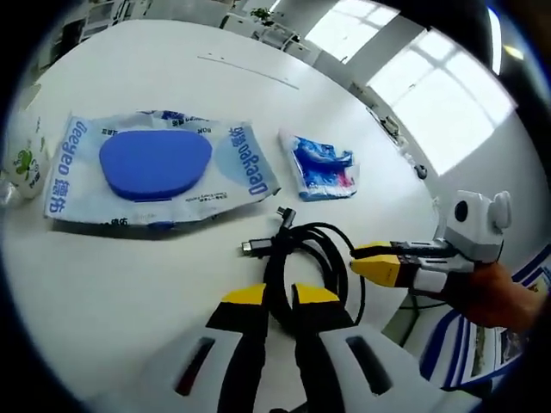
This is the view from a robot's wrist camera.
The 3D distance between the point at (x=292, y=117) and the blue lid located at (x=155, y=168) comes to 10 inches.
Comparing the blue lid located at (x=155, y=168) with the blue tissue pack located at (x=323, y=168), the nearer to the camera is the blue lid.
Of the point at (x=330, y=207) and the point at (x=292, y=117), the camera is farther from the point at (x=292, y=117).
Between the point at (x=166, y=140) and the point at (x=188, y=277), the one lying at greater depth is the point at (x=166, y=140).
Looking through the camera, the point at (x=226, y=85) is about 10 inches away.
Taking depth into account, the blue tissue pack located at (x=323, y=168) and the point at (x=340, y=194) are 2 inches apart.
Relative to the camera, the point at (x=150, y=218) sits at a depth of 4 inches.
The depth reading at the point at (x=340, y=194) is 10 inches.
